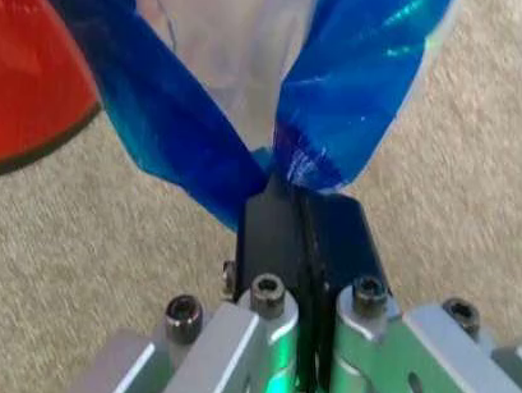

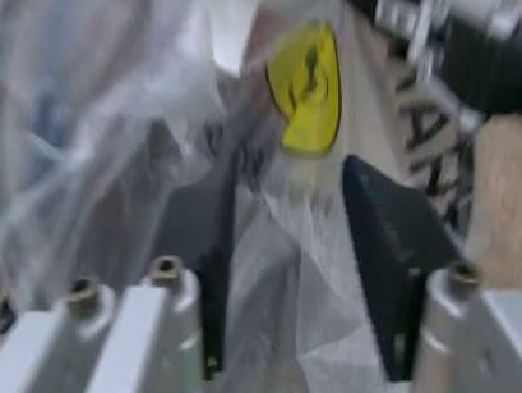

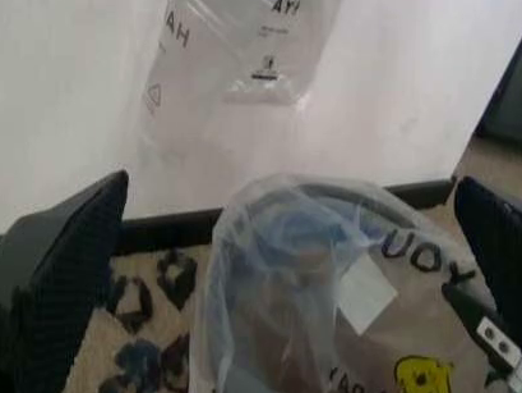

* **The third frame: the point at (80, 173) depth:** 51.9 cm
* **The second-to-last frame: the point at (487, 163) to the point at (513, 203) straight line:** 6.0 cm
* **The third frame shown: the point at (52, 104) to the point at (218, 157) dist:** 21.9 cm
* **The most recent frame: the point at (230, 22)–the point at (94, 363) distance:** 35.4 cm
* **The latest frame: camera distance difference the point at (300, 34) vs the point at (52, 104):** 6.9 cm
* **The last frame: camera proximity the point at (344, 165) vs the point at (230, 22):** the point at (230, 22)
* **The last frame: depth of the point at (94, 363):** 51.9 cm
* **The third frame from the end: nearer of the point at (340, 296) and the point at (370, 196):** the point at (340, 296)
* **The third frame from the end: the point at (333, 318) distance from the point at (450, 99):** 33.7 cm
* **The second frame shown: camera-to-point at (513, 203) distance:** 62.4 cm
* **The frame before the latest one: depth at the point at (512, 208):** 62.0 cm
